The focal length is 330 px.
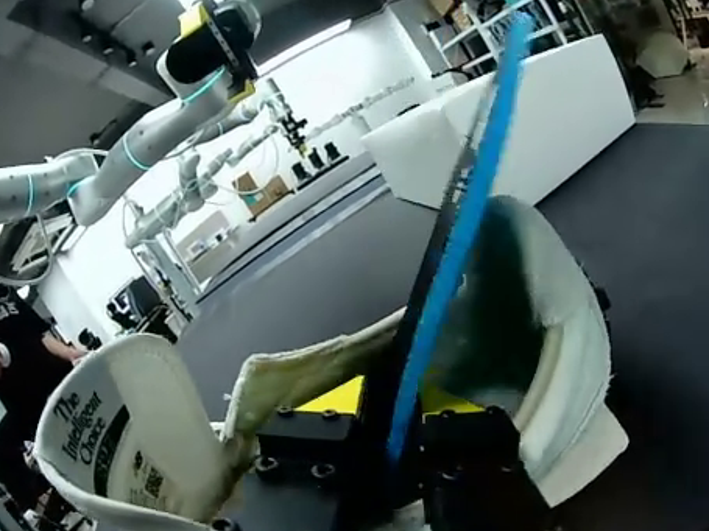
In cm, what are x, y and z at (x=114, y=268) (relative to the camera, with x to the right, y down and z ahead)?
(-385.2, 7.2, 419.9)

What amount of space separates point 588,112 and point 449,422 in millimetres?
397

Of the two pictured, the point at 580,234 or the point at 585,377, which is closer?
the point at 585,377

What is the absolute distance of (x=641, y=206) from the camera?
0.199m

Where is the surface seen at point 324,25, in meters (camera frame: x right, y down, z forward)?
(-0.528, -3.412, 3.764)

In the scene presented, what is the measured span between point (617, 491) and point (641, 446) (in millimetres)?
24

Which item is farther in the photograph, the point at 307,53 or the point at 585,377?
the point at 307,53

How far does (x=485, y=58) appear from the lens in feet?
10.720

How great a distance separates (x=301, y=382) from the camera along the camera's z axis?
0.130 metres

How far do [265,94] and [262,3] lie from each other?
11.482 feet

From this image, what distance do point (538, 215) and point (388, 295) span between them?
9.89 inches

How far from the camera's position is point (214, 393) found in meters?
0.396

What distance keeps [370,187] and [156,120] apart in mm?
679

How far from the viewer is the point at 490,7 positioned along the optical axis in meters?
2.477

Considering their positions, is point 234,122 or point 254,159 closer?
point 234,122

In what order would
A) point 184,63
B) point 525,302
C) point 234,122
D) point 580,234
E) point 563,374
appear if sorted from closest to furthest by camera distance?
point 563,374
point 525,302
point 580,234
point 184,63
point 234,122

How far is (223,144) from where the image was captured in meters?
4.146

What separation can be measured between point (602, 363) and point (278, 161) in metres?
4.377

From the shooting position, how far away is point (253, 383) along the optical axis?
0.393 feet

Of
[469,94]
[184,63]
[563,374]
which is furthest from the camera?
[184,63]

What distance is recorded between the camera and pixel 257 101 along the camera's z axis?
1.364m

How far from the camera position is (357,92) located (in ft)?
13.692

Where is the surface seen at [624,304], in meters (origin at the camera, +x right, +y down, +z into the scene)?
(0.165, 0.026, 0.151)
